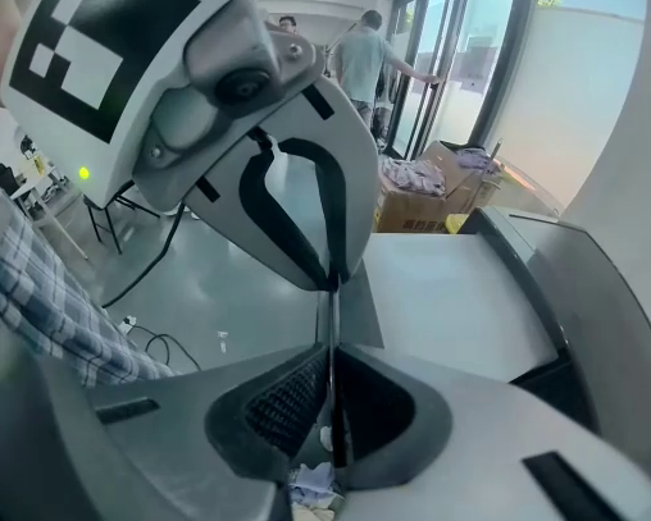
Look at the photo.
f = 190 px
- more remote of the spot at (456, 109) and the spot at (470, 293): The spot at (456, 109).
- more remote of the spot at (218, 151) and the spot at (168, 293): The spot at (168, 293).
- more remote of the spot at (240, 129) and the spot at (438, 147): The spot at (438, 147).
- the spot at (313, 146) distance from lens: 4.0 inches.
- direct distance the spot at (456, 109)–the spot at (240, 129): 92.7 inches.
